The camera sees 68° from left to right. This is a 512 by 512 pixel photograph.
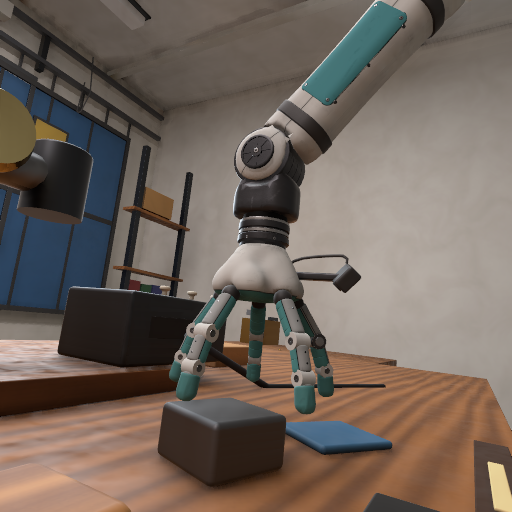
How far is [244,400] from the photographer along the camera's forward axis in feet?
2.19

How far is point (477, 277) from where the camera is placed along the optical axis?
3.34 metres

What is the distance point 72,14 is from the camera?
13.450 feet

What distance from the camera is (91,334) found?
2.204 ft

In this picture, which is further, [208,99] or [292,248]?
[208,99]

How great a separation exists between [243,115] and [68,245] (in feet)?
8.99

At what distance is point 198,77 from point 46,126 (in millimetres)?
1972

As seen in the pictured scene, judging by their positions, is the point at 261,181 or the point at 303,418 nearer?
the point at 261,181

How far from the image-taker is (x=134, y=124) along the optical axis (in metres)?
5.18

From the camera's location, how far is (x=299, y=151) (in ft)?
1.41

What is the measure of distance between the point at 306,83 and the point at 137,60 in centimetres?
510.7

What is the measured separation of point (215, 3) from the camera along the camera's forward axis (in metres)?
3.77

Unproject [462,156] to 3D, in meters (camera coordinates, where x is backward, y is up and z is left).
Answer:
(-3.605, 0.949, -1.969)

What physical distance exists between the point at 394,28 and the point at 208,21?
4.30m

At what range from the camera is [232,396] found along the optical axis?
69.2 cm

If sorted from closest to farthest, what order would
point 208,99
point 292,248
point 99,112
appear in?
point 292,248
point 99,112
point 208,99

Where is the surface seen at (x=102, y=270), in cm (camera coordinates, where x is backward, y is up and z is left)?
(-477.8, -18.3, 194.0)

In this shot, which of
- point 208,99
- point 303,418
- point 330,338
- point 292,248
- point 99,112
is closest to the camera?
point 303,418

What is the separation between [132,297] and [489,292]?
3.46 m

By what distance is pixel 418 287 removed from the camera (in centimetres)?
355.8

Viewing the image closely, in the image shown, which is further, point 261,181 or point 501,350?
point 501,350

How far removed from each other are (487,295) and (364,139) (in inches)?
78.80

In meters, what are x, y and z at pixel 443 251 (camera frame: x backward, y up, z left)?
(-3.517, 0.042, -1.744)
